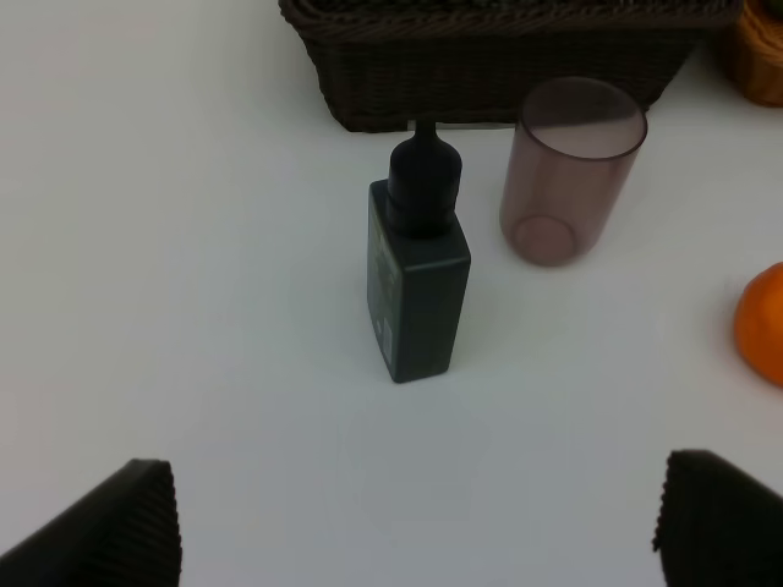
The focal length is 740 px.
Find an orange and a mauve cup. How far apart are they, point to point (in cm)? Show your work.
Orange: pixel (760, 308), depth ≈ 40.4 cm
Mauve cup: pixel (580, 133), depth ≈ 41.4 cm
Gap in the image plane ≈ 13.5 cm
Depth gap = 41.4 − 40.4 = 1.0 cm
Straight-line distance = √(gap in the image plane² + depth gap²) = √(13.5² + 1.0²) = 13.5 cm
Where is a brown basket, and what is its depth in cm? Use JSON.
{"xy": [436, 60], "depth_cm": 46.8}
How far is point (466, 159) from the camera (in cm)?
52.2
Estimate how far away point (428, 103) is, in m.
0.506
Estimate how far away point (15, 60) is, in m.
0.560
